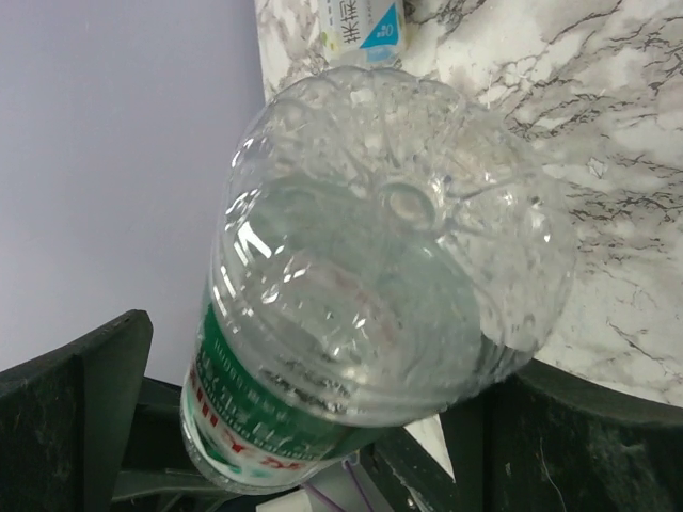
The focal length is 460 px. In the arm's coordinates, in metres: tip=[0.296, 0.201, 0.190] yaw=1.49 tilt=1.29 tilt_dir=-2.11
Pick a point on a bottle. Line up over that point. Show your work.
Bottle: at (362, 24)
Going straight down, the gripper lands at: (672, 247)
Gap right in the picture ≈ -0.213 m
Gap up in the picture ≈ 0.094 m
Picture right, in the arm's axes = (cos(yaw), sin(yaw)) = (cos(1.49), sin(1.49)) = (0.081, 0.997)
Picture up, in the arm's axes = (-sin(yaw), cos(yaw)) = (-0.997, 0.081)
Move = gap right × picture right + gap up × picture up = -0.213 × (0.081, 0.997) + 0.094 × (-0.997, 0.081) = (-0.111, -0.205) m
Target = tip + move = (0.296, 0.201) + (-0.111, -0.205) = (0.185, -0.004) m
Distance to move = √((-0.111)² + (-0.205)²) = 0.233 m
Lined up to begin with (within 0.02 m)? 0.233 ≥ 0.02, so no
